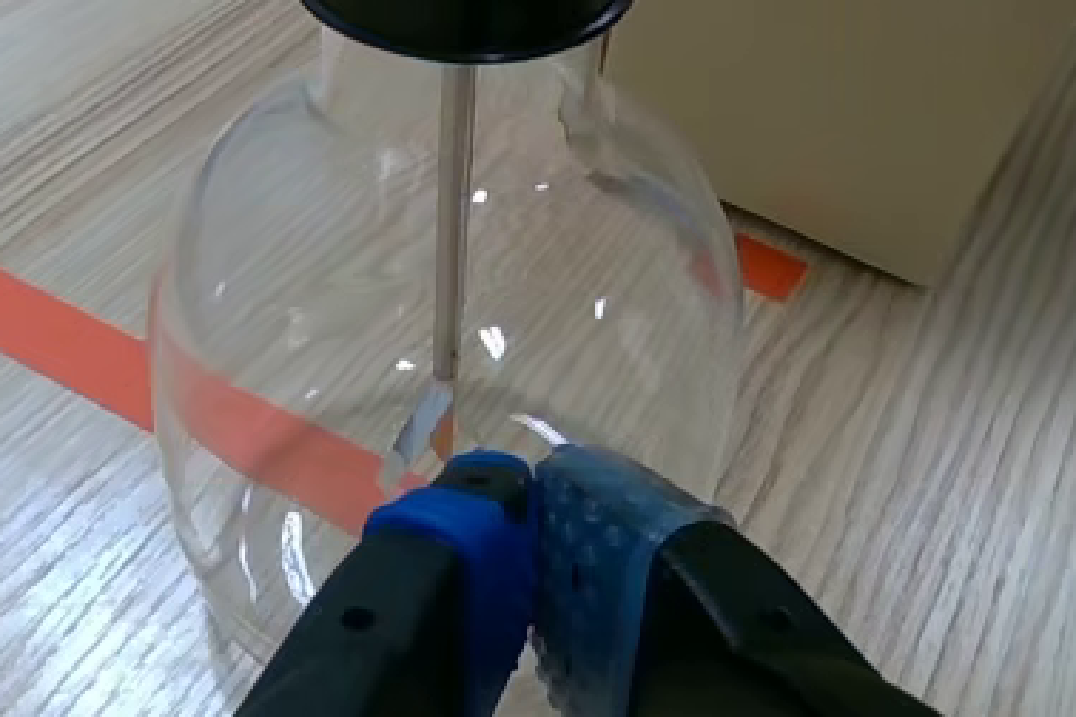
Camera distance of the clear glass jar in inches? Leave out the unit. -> 5.3
